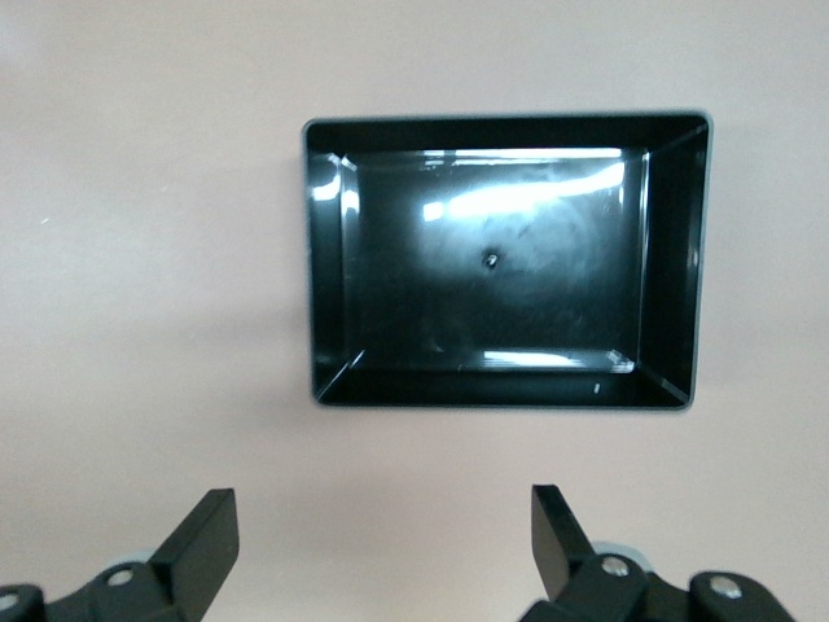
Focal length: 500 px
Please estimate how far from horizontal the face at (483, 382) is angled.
85°.

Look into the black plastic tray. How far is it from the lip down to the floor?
3.2 inches.

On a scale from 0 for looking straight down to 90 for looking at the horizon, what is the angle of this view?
9°.

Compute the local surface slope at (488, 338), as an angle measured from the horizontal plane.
1°.

